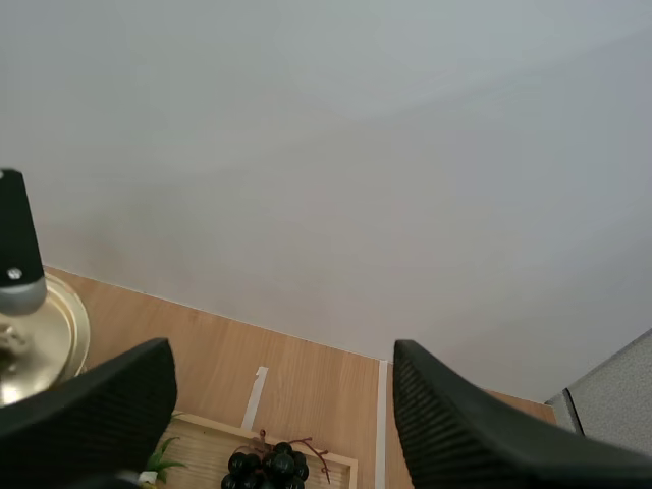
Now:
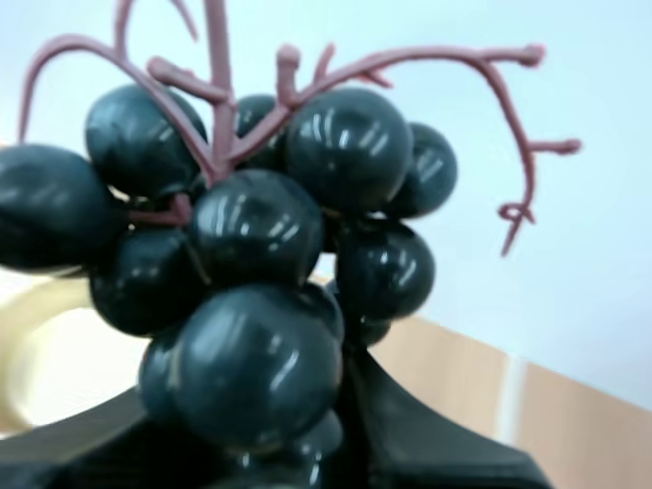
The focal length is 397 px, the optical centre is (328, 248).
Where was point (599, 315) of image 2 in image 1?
[432, 318]
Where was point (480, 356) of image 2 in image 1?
[360, 365]
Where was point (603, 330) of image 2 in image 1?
[436, 329]
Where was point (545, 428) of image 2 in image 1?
hidden
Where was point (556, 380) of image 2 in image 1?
hidden
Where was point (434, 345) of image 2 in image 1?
[325, 363]
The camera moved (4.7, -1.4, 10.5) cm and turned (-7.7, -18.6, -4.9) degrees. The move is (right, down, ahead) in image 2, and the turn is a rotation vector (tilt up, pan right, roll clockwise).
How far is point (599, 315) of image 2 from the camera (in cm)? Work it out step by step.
Same point in image 1: (432, 318)
Lens distortion: small
Corrected for the turn = (432, 318) rotated by (7.7, 18.6, 4.9) degrees = (580, 286)
Parallax in y = 286 − 315 = -29 px
Pixels from centre = 286 − 248 = 38 px
Depth = (focal length × move down − pixels from centre × move ahead) ÷ parallax = (397 × (-1.4) − 38 × 10.5) ÷ (-29) = (-555.8 − 399) ÷ (-29) = -954.8 ÷ (-29) = 32.9 cm
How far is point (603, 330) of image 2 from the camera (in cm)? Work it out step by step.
Same point in image 1: (436, 329)
Lens distortion: small
Corrected for the turn = (436, 329) rotated by (7.7, 18.6, 4.9) degrees = (583, 298)
Parallax in y = 298 − 330 = -32 px
Pixels from centre = 298 − 248 = 50 px
Depth = (focal length × move down − pixels from centre × move ahead) ÷ parallax = (397 × (-1.4) − 50 × 10.5) ÷ (-32) = (-555.8 − 525) ÷ (-32) = -1080.8 ÷ (-32) = 33.8 cm
